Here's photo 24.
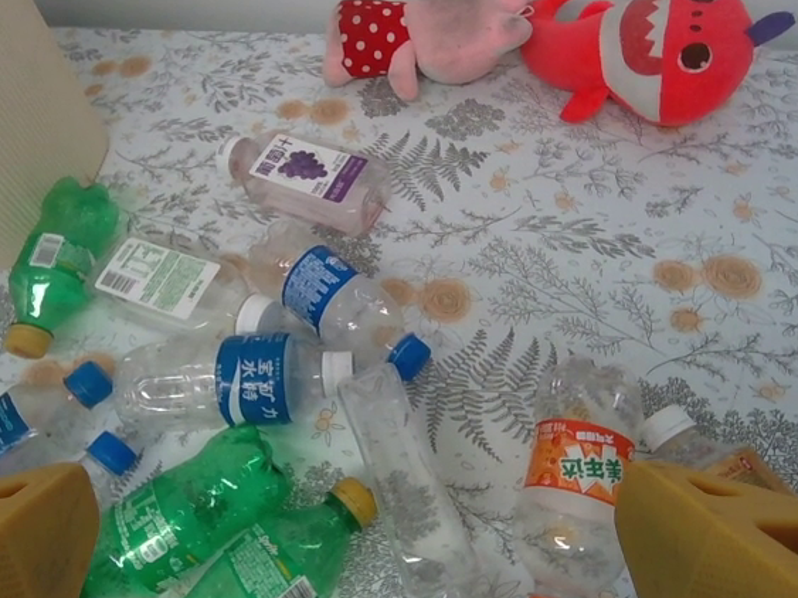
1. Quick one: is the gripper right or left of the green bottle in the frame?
right
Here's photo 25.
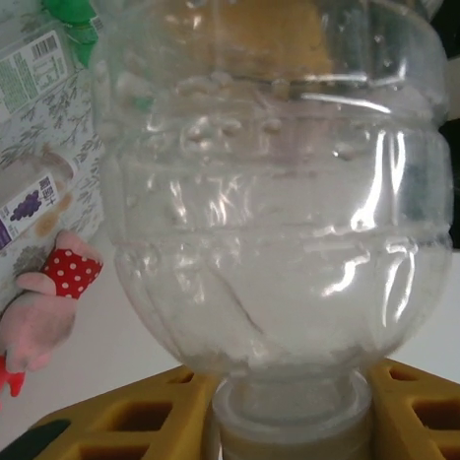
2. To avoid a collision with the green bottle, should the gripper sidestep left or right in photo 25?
right
